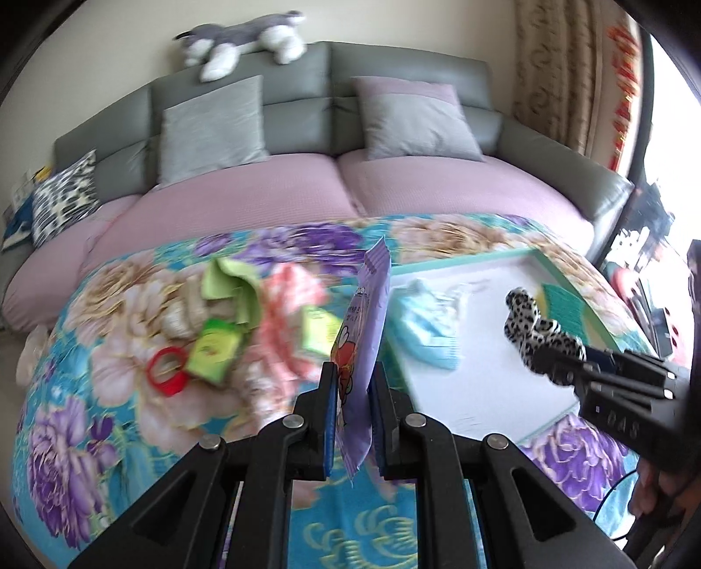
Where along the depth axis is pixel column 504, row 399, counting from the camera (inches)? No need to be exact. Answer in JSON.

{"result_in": 9}

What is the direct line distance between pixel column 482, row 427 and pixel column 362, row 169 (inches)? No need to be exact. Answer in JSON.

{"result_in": 27}

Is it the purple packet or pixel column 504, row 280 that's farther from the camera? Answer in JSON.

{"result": "pixel column 504, row 280"}

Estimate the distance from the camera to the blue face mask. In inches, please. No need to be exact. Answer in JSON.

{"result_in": 10}

